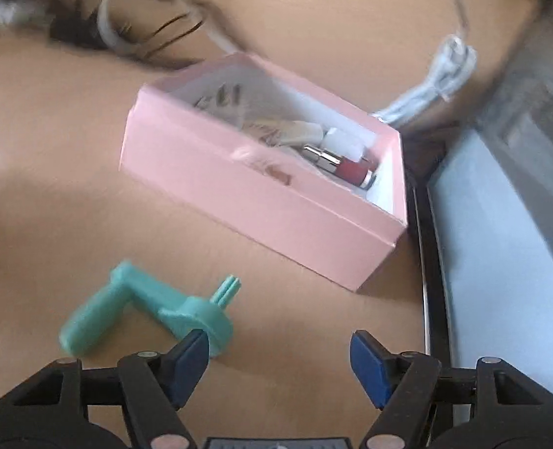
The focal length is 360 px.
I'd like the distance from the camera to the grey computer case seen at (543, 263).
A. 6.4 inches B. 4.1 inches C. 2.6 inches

A

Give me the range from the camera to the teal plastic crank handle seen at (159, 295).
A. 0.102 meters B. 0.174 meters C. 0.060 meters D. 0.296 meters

B

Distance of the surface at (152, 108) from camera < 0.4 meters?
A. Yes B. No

A

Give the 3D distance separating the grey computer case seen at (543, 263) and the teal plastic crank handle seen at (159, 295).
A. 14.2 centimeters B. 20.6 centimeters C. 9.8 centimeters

B

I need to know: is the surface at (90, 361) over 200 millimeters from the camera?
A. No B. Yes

A

